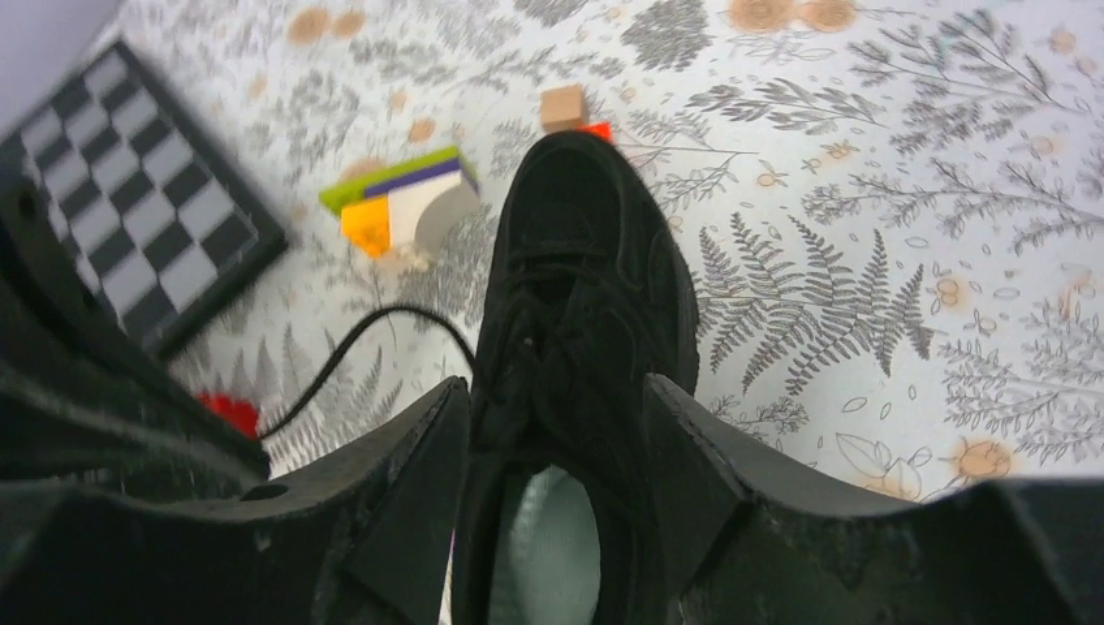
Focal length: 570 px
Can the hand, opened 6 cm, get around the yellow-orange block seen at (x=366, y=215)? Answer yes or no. yes
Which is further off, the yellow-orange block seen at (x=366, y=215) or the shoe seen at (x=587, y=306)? the yellow-orange block
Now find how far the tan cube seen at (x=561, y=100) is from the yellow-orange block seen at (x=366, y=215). 13.8 cm
